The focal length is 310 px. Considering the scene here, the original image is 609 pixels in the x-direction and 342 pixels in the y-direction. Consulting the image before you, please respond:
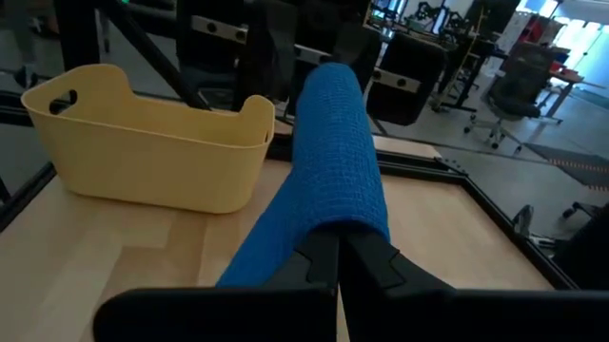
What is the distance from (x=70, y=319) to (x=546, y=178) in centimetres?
393.8

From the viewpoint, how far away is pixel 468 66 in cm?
420.0

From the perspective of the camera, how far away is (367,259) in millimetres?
70

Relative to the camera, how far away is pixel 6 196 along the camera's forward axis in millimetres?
373

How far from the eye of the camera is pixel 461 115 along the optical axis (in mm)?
4374

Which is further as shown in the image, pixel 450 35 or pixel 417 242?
pixel 450 35

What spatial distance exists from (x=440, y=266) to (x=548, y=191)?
3209 millimetres

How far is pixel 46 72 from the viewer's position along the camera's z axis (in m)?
2.192

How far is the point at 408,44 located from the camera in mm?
218

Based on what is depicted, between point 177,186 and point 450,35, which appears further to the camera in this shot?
point 450,35

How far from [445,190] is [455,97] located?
443.3 centimetres

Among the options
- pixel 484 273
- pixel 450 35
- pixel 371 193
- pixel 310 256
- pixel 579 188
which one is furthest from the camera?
pixel 450 35

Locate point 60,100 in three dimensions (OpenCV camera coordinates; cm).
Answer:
(-32.5, -9.5, 40.0)

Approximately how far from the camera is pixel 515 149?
3680 millimetres

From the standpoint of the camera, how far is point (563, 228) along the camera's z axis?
2354mm

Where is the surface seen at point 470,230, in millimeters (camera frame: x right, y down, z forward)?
(286, 102, 539)

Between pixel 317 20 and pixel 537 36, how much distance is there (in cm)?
506.6
